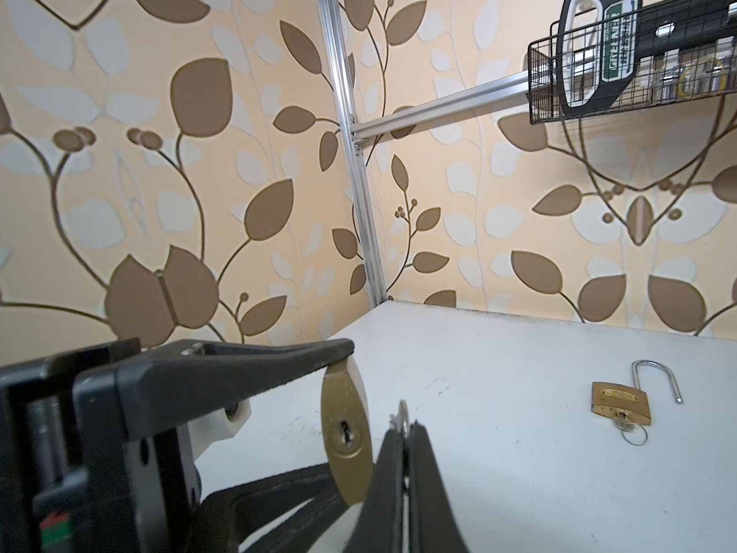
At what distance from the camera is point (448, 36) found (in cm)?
58.3

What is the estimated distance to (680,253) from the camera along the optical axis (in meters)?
0.438

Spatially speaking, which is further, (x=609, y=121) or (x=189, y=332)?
(x=189, y=332)

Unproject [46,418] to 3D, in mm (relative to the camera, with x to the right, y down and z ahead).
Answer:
(-84, 35, 94)

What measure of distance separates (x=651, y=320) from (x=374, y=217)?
63.5 centimetres

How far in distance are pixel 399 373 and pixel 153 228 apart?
0.451m

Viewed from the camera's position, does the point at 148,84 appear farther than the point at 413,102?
No

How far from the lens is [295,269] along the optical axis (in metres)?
0.723

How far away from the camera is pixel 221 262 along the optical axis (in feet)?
1.993

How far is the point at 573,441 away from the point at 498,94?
52.8cm

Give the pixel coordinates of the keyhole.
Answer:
(346, 438)

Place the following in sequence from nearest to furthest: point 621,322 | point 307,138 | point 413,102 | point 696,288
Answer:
1. point 696,288
2. point 621,322
3. point 413,102
4. point 307,138

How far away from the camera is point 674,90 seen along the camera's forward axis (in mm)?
296

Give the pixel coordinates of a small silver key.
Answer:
(401,416)

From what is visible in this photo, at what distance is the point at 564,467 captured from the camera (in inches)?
11.82

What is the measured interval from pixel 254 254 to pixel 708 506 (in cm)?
70.0

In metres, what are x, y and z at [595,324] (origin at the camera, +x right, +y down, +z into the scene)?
(0.417, 0.082, 0.523)

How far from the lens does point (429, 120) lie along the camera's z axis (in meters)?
0.658

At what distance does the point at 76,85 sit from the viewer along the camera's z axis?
1.515 feet
